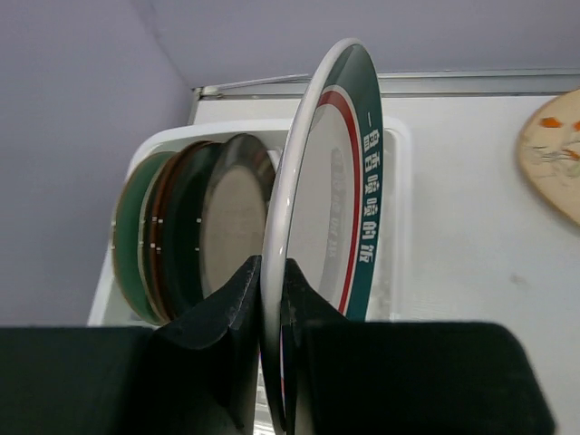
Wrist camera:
(1) The spot at pixel x=521, y=15 — depth?
(a) 415 mm
(b) 614 mm
(c) 909 mm
(d) 1345 mm
Solution: a
(2) If I'm looking through this camera, how far away is the spot at pixel x=128, y=84?
(a) 1077 mm
(b) 508 mm
(c) 240 mm
(d) 2282 mm
Solution: b
(3) At what distance from the camera does the spot at pixel x=65, y=184 appear?
(a) 614 mm
(b) 290 mm
(c) 893 mm
(d) 422 mm
Solution: d
(4) Length of the straight line joining the white plate near x=322, y=217 and the spot at pixel x=128, y=84?
(a) 431 mm
(b) 224 mm
Solution: a
(5) Guess how far the white plate near x=322, y=217 is from the lens.
(a) 52 mm
(b) 84 mm
(c) 136 mm
(d) 218 mm
Solution: d
(6) how much further back is the spot at pixel x=279, y=195 compared to the spot at pixel x=203, y=335
(a) 39 mm
(b) 23 mm
(c) 64 mm
(d) 14 mm
Solution: a
